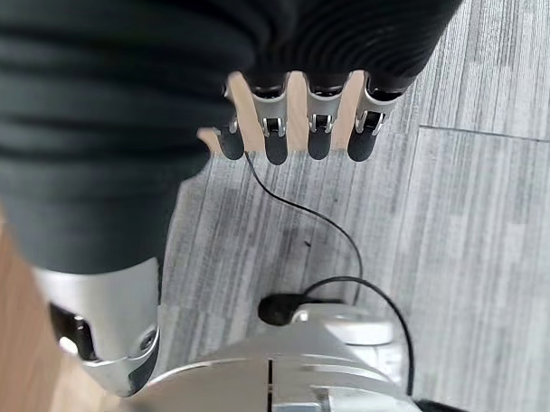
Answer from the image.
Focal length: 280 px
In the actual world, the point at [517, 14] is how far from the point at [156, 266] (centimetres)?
89.3 cm
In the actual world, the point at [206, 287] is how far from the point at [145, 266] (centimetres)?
58.1 cm
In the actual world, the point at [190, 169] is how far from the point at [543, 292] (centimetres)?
72.3 cm
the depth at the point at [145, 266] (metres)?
0.069 m
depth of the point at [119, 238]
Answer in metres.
0.055 m
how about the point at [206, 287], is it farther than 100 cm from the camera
no
